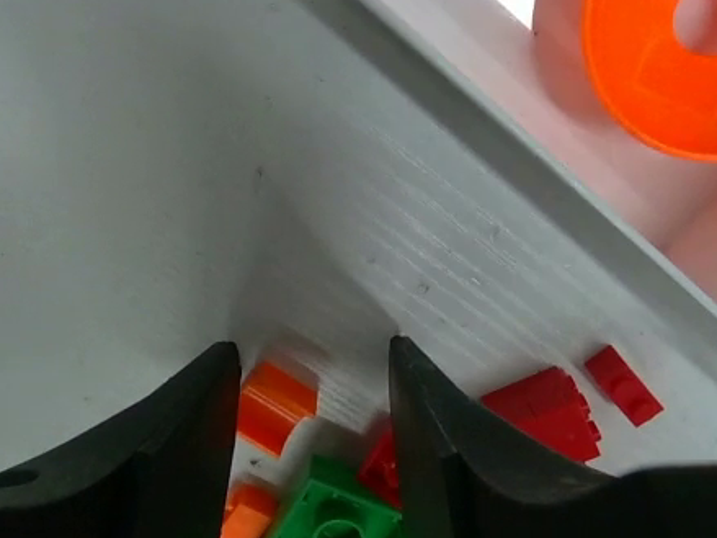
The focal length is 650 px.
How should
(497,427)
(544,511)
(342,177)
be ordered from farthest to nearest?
(342,177) → (497,427) → (544,511)

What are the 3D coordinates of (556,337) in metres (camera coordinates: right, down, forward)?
(0.046, 0.016, 0.151)

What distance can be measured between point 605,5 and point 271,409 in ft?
0.354

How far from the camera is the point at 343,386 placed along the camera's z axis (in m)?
0.156

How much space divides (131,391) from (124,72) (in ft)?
0.247

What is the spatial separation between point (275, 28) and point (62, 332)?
0.279 feet

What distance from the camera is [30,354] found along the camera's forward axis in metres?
0.151

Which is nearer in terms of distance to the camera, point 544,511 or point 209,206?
point 544,511

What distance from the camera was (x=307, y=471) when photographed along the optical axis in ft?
0.520

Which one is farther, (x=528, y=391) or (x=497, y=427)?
(x=528, y=391)

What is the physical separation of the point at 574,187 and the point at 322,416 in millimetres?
79

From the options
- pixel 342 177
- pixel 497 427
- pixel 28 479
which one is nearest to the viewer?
pixel 28 479

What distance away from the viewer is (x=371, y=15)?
12.4cm

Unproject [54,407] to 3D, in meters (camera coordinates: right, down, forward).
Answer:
(-0.075, 0.034, 0.157)

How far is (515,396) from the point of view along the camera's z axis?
0.152 m

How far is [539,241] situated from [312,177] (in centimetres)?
5.1

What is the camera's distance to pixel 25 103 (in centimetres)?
12.9

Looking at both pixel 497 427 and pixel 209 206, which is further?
pixel 209 206

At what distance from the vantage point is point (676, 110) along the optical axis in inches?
4.55

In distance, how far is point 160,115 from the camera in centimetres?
13.1

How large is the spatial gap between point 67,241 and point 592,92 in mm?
114

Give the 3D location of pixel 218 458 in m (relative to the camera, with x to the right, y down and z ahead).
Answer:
(-0.025, 0.034, 0.115)

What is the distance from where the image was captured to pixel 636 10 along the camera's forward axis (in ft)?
0.364
